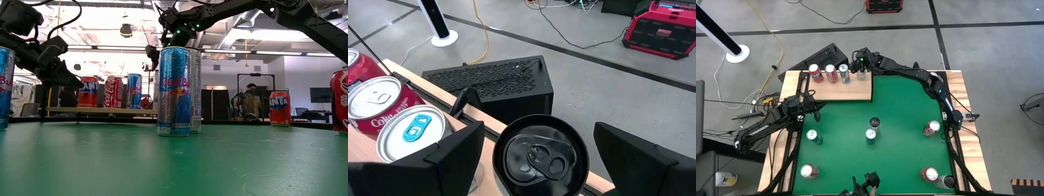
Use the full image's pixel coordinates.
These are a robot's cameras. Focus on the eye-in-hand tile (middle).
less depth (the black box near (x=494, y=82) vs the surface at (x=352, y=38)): the black box near (x=494, y=82)
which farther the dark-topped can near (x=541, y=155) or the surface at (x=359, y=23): the surface at (x=359, y=23)
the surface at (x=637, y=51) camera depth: 1.7 metres
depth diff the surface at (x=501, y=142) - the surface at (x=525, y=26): -2.0 metres
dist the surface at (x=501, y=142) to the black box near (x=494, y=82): 0.7 metres
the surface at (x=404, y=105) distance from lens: 0.2 metres
